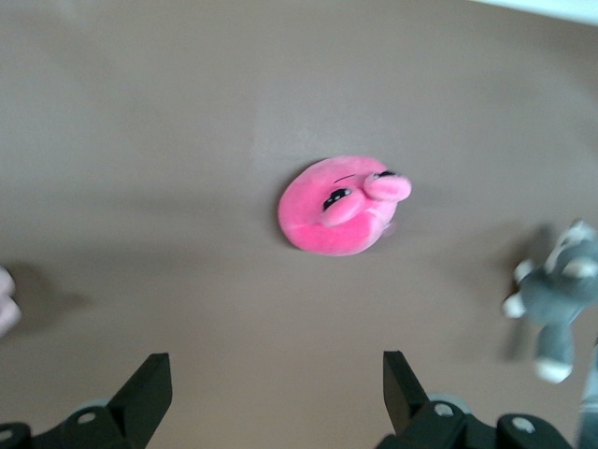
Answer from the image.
Vertical direction in the photo, the small pale pink-and-white puppy plush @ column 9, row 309 to the toy: up.
The toy, compared to the small pale pink-and-white puppy plush, appears on the right side in the image.
